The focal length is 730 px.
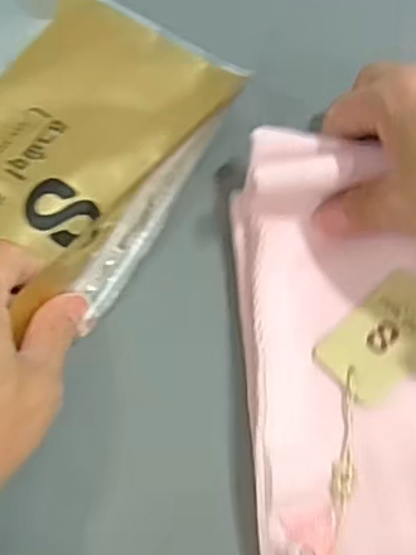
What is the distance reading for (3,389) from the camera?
0.991ft

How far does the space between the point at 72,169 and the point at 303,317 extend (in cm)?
15.0

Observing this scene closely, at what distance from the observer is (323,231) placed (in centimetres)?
36.4

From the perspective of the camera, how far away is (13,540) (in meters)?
0.349

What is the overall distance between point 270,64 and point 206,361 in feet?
0.591

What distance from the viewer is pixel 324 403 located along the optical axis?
341mm

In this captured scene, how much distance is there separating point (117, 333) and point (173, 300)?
33 millimetres

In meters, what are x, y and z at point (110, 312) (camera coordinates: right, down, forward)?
(-0.049, 0.018, 0.376)

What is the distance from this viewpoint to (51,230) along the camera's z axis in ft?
1.281

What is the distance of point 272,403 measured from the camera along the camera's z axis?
0.343 metres

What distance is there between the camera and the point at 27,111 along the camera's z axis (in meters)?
0.417

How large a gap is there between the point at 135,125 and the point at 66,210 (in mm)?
62

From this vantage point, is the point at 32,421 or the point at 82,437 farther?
the point at 82,437

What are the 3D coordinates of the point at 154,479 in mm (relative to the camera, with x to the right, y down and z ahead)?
(-26, 98, 358)

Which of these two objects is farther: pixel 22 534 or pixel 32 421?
pixel 22 534

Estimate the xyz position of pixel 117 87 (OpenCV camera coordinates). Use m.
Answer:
(-0.051, -0.108, 0.418)

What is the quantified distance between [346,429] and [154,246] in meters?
0.137

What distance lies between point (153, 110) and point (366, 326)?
17.1 cm

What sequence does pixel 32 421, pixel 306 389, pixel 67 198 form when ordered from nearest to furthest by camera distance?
pixel 32 421 → pixel 306 389 → pixel 67 198

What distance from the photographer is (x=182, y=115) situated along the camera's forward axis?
0.409 metres

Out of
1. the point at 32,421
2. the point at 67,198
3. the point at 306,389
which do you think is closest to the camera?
the point at 32,421

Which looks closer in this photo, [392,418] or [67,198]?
[392,418]

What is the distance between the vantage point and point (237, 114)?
1.361 feet
